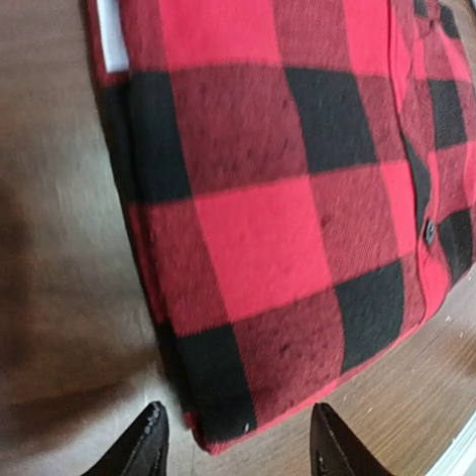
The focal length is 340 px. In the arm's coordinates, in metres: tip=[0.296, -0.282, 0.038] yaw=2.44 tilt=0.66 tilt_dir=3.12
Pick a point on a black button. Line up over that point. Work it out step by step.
Black button: at (429, 231)
Going straight down, the gripper lands at: (224, 407)
Offset right in the image ≈ 0.108 m
Offset up in the image ≈ 0.058 m
Image right, in the arm's axes = (cos(yaw), sin(yaw)) = (cos(2.44), sin(2.44)) = (-0.764, 0.645)
Image up, in the arm's axes = (-sin(yaw), cos(yaw)) = (-0.645, -0.764)
Move = offset right * image right + offset up * image up = 0.108 * (-0.764, 0.645) + 0.058 * (-0.645, -0.764) = (-0.120, 0.025) m
New position = tip + move = (0.296, -0.282) + (-0.120, 0.025) = (0.176, -0.257) m
Length of the move = sqrt((-0.120)^2 + 0.025^2) = 0.123 m
Lined up already (within 0.02 m)? 0.123 >= 0.02, so no
